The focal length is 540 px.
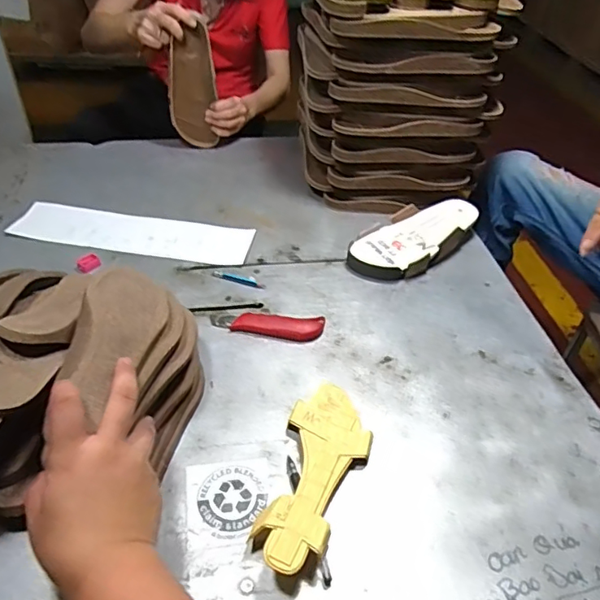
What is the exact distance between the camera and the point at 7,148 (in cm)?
106.2

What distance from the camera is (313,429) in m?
0.599

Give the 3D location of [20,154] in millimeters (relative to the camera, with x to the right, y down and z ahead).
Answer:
(-556, -290, 1065)

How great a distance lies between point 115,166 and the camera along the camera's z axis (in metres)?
1.026

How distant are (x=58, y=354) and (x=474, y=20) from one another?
2.549ft

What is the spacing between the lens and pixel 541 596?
1.618 ft

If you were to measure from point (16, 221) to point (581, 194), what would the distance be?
40.26 inches

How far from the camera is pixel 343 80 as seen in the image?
871 mm

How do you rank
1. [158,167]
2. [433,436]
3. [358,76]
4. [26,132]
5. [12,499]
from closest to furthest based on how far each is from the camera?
[12,499] → [433,436] → [358,76] → [158,167] → [26,132]

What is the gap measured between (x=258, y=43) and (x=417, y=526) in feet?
4.283

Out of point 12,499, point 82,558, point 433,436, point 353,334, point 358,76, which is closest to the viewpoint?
point 82,558

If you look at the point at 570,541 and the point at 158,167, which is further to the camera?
the point at 158,167

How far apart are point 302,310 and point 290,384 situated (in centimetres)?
14.1

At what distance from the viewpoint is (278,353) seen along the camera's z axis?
70.9cm

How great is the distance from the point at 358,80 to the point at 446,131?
0.573 feet

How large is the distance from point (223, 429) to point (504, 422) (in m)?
0.337

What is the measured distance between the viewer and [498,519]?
0.551 meters

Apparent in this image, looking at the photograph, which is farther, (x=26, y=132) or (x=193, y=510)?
(x=26, y=132)

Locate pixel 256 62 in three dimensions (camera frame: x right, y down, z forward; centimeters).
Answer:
(-11.9, -64.8, 145.9)

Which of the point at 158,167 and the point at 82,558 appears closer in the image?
the point at 82,558

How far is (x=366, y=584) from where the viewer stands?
495mm

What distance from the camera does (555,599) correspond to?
492 mm

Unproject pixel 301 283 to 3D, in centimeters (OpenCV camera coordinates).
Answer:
(0.2, -2.6, 82.2)
